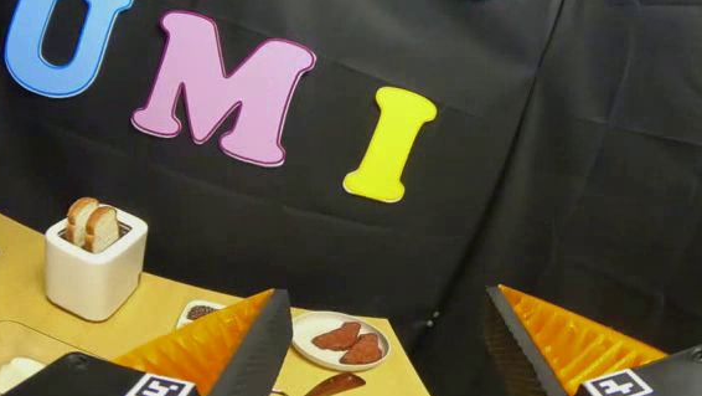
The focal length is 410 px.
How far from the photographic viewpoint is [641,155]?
725mm

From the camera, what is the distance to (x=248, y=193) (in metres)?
0.898

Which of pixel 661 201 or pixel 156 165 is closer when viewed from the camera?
pixel 661 201

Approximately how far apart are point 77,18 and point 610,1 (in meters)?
1.403

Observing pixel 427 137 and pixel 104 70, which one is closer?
pixel 104 70

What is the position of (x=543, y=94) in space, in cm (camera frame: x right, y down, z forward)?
(54.3, -31.0, 99.1)

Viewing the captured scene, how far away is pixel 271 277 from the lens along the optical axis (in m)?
0.972

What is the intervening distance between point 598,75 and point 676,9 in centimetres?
31.7

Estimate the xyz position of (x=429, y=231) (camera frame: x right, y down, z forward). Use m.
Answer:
(0.205, 0.105, 1.041)

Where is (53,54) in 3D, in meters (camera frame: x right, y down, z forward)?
(-0.692, -0.310, 0.658)

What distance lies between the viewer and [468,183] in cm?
102.9

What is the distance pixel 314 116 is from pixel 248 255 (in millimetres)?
410

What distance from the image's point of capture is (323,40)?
2.715ft

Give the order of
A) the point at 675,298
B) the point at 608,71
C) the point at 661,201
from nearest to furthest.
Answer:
the point at 675,298, the point at 661,201, the point at 608,71

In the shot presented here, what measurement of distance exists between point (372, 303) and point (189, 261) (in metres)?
0.492

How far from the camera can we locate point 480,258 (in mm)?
1038

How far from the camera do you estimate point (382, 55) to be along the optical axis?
872 mm

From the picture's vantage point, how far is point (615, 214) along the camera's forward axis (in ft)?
2.492

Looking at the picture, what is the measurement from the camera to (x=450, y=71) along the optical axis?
92.8cm

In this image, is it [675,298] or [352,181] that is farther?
[352,181]

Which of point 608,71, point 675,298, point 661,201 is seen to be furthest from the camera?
point 608,71

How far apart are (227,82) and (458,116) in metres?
0.571

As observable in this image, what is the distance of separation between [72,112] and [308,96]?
22.42 inches
